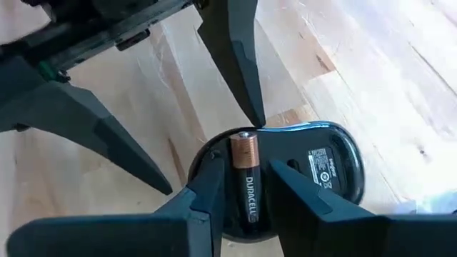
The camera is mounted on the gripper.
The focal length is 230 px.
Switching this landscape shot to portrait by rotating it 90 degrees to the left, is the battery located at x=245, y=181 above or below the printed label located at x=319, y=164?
below
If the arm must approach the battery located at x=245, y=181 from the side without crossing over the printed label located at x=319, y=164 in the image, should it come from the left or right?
left
